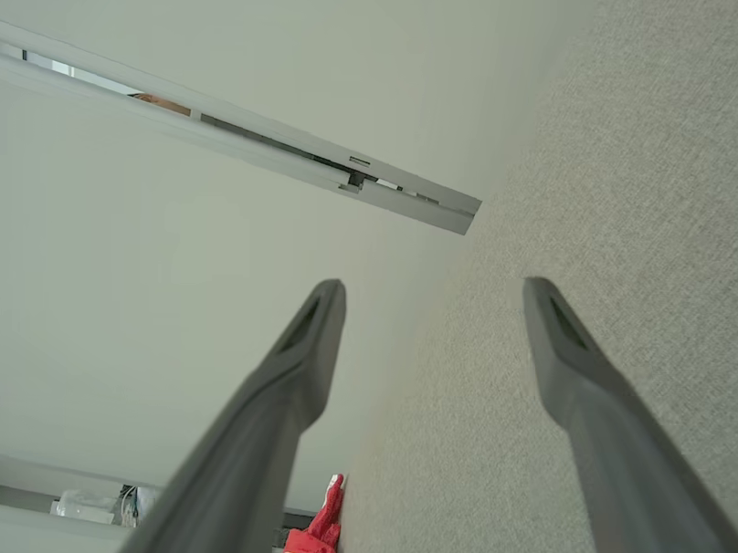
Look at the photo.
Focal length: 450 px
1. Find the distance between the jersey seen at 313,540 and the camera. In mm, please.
approximately 594mm
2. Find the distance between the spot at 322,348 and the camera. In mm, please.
approximately 94mm
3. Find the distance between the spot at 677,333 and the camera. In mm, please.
approximately 179mm
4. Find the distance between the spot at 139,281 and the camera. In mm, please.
approximately 902mm
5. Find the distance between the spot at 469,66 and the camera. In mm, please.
approximately 658mm
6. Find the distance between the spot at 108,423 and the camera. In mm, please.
approximately 1122mm
